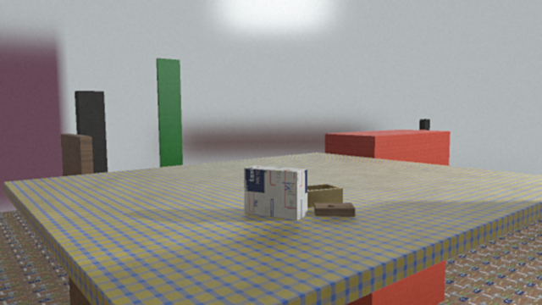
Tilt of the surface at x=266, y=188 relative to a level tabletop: 90 degrees
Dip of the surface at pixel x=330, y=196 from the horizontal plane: 90 degrees
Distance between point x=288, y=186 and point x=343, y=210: 10.4 centimetres
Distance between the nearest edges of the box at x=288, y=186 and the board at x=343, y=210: 1.4 centimetres
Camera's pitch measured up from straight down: 84 degrees
